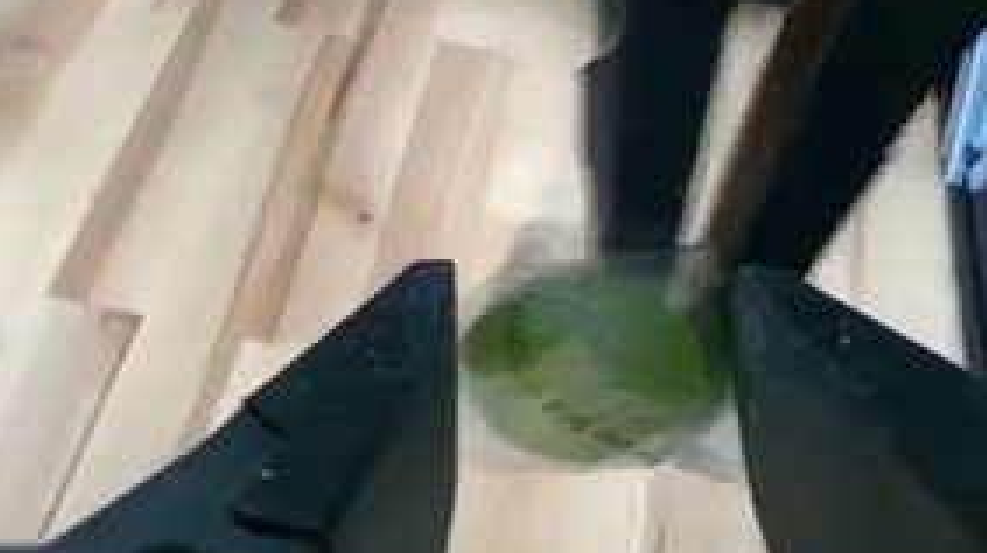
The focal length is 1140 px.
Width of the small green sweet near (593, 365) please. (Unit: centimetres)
2.1
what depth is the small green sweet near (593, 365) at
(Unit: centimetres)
10.8
